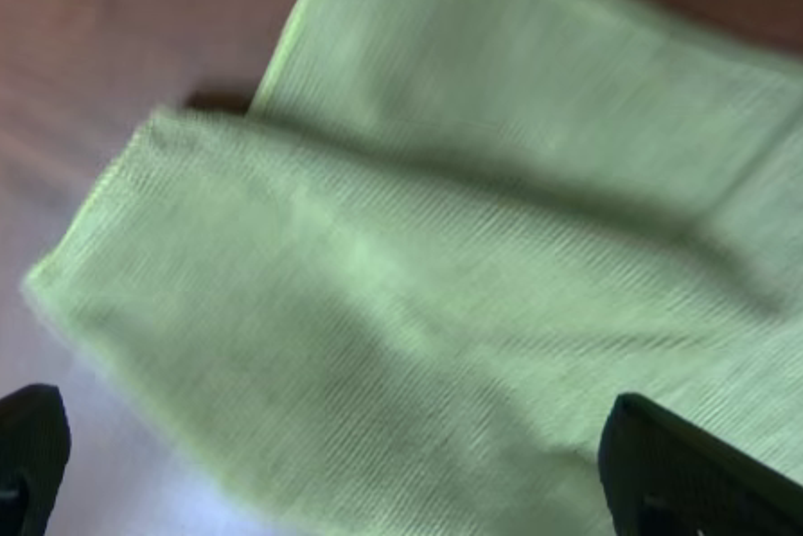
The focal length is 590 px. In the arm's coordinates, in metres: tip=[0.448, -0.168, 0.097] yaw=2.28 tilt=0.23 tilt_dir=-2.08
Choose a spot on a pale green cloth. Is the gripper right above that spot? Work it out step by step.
Pale green cloth: at (538, 209)
Where the gripper would land: (353, 241)
Gap right in the image ≈ 0.058 m
Gap up in the image ≈ 0.014 m
Image right, in the arm's axes = (cos(yaw), sin(yaw)) = (cos(2.28), sin(2.28)) = (-0.651, 0.759)
Image up, in the arm's axes = (-sin(yaw), cos(yaw)) = (-0.759, -0.651)
Move = gap right × image right + gap up × image up = 0.058 × (-0.651, 0.759) + 0.014 × (-0.759, -0.651) = (-0.048, 0.035) m
Goal = tip + move = (0.448, -0.168) + (-0.048, 0.035) = (0.400, -0.133) m
Distance to move = √((-0.048)² + 0.035²) = 0.059 m
Lined up (within 0.02 m)? 0.059 ≥ 0.02, so no
